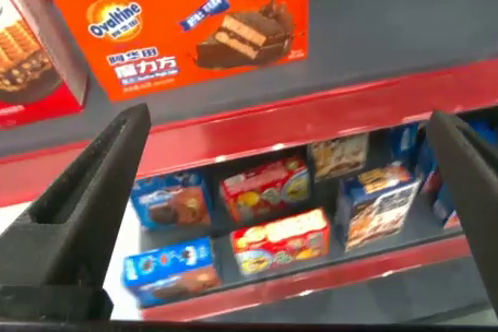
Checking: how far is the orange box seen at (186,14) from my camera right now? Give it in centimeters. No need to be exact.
25 cm
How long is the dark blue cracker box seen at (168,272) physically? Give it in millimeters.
128 mm
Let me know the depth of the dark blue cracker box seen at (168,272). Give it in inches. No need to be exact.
19 in
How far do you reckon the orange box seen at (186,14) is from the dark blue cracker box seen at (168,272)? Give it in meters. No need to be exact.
0.37 m
